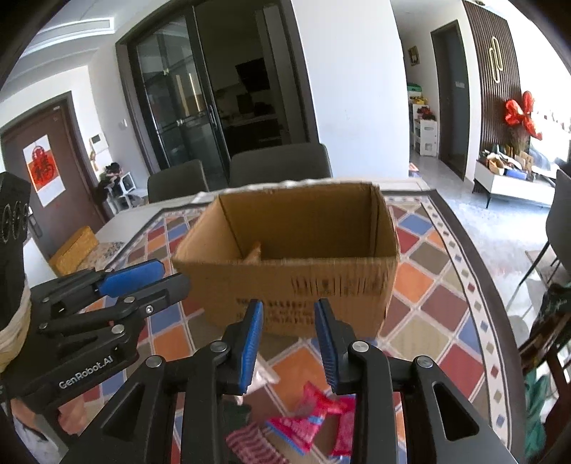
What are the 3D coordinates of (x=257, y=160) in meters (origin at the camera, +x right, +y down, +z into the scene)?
(-0.111, -0.307, 0.742)

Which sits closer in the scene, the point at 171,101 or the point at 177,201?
the point at 177,201

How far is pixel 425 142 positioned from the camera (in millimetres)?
2624

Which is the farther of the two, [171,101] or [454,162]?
[454,162]

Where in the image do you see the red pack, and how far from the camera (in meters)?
(311, 414), 0.174 meters

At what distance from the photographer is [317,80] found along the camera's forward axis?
1028mm

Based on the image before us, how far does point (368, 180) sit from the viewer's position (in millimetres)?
631

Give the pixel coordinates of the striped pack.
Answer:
(250,443)

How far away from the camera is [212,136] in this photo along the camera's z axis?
4.926 feet

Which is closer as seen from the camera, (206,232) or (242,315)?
(242,315)

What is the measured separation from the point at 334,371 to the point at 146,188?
2335 mm

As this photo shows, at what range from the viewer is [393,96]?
98.8 cm

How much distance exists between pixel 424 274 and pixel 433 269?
0.023m

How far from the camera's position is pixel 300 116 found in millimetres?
1331

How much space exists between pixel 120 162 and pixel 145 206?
1423mm

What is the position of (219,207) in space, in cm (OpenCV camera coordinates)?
(-10.6, -6.0, 32.5)

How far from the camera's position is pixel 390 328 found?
0.261 m

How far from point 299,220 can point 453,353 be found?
0.963 ft

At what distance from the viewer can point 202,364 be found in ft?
0.203
